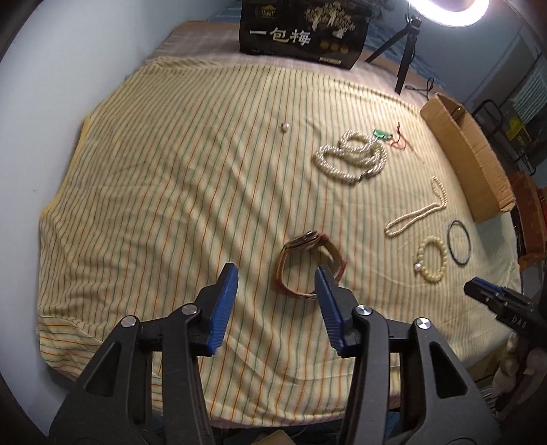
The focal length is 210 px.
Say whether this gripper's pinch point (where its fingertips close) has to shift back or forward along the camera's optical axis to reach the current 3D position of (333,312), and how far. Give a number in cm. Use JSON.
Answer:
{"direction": "back", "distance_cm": 5.5}

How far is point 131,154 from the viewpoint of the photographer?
0.20 m

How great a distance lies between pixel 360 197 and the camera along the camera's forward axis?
220 millimetres

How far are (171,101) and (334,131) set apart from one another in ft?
0.73

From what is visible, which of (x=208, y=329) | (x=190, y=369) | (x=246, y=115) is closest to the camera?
(x=190, y=369)

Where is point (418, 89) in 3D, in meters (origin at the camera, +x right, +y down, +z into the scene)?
(0.384, -0.334, 0.386)

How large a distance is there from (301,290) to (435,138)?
0.38 metres

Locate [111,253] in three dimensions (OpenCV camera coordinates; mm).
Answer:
(-158, 36, 158)

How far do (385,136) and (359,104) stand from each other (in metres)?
0.07

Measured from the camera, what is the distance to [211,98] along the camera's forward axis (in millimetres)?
241

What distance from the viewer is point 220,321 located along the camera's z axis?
0.07 metres

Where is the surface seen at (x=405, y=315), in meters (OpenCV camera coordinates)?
(0.143, 0.109, 0.178)

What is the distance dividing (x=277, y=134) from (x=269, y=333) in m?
0.21

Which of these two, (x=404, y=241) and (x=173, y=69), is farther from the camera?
(x=173, y=69)

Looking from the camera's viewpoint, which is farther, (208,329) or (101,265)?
(101,265)

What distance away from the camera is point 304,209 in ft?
0.68

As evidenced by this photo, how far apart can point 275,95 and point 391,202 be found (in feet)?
0.69

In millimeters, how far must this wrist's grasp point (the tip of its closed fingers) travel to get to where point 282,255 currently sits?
49

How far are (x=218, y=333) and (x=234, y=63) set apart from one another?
37.2 cm

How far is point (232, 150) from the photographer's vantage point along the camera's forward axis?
0.22 m

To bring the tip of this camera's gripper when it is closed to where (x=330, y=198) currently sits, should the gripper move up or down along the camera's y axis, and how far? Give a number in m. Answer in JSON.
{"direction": "up", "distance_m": 0.053}

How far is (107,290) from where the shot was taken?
0.14 meters

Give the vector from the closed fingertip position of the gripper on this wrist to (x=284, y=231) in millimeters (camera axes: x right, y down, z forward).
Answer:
(11, -20, 65)

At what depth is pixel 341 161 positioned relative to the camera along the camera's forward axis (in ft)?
0.78

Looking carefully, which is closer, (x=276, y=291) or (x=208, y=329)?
(x=208, y=329)

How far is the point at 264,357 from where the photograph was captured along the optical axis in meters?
0.15

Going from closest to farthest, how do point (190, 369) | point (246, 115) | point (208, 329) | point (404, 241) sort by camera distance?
point (190, 369)
point (208, 329)
point (404, 241)
point (246, 115)
